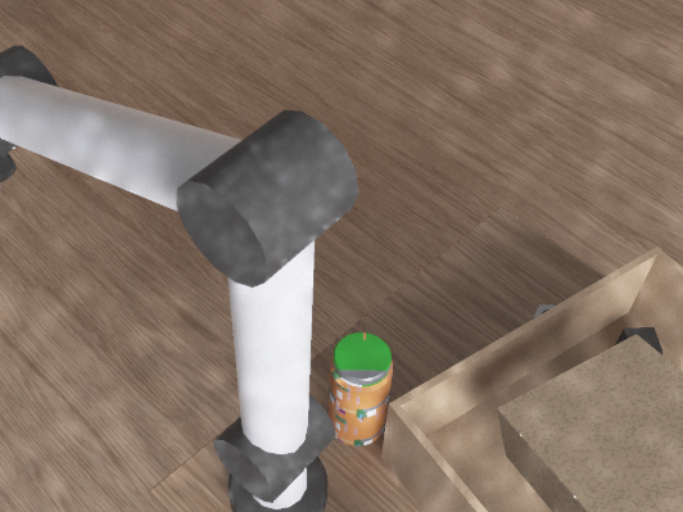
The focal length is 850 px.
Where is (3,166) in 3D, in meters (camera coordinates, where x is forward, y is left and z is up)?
(0.950, 0.381, 0.101)

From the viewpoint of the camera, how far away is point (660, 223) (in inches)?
86.40

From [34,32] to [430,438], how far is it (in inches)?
85.49

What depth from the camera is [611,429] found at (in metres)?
0.79

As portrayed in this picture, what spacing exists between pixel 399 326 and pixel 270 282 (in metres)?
0.52

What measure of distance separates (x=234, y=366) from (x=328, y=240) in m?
0.43

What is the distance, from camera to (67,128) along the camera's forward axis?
689mm

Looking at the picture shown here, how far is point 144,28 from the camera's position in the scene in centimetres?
267.5

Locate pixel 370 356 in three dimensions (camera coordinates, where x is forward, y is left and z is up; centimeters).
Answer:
(88.8, -3.0, -10.5)

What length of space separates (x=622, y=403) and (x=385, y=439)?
0.845 ft

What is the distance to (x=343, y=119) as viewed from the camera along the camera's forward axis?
2421 millimetres

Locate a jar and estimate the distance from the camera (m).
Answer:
(360, 388), 0.882 m

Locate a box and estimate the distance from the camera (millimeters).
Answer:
(660,481), 736 millimeters

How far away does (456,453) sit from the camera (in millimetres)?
974

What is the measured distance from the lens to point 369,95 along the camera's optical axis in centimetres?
249.4

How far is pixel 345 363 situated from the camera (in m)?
0.88
